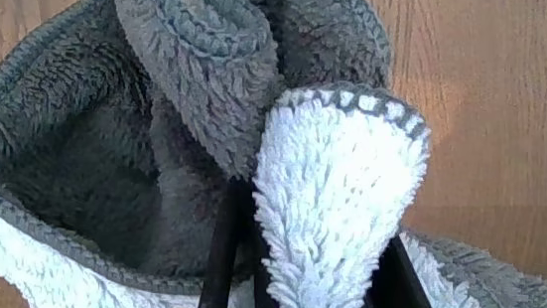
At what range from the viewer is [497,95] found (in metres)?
0.486

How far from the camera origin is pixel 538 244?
0.529 meters

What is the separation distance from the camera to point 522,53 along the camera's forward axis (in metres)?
0.475

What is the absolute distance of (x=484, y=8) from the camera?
46.4 cm

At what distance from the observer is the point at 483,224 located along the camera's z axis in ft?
1.712

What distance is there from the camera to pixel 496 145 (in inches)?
19.62

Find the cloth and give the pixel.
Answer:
(221,149)

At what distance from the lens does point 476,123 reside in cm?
49.3

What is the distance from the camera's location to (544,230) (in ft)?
1.717
